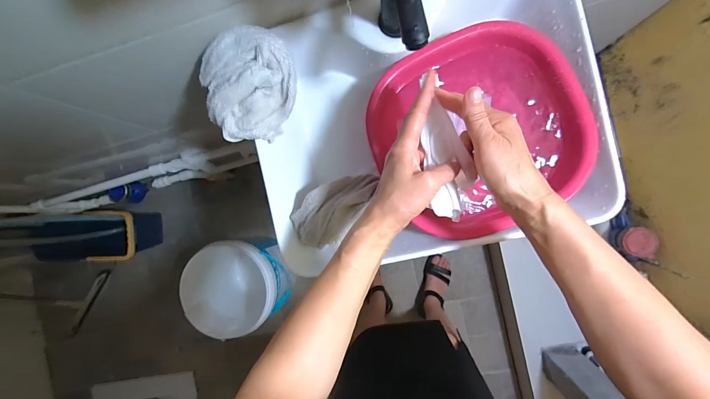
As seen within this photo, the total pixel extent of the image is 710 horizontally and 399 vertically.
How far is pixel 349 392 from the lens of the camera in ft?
2.206

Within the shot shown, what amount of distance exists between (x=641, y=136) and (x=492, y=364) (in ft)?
2.982

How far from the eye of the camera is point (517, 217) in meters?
0.301

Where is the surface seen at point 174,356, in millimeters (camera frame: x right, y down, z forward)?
(-824, 719, 1406)

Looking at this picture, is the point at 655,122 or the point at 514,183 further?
the point at 655,122

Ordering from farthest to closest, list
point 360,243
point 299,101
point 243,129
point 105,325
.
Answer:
point 105,325
point 299,101
point 243,129
point 360,243

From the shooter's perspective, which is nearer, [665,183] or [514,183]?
[514,183]

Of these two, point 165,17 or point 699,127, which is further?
point 699,127

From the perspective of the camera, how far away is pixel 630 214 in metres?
0.906

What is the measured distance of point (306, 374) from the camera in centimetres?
29.0

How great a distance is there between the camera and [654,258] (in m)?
0.820

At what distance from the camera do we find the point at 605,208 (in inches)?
15.64

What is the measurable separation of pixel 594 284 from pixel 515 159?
127mm

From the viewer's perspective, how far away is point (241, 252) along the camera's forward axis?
1101mm

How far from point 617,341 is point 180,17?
664 mm

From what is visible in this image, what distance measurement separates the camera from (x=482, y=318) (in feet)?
3.934

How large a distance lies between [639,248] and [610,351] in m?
0.796

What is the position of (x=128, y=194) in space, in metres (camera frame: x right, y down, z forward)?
(-0.775, -0.017, 1.055)

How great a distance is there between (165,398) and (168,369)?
0.198 metres

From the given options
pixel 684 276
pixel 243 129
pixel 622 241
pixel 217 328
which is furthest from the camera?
pixel 217 328

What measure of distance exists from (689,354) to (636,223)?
0.856 meters

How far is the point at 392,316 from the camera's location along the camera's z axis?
4.007ft

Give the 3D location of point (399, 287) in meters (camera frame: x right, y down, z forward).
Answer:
(0.177, 0.354, 1.233)
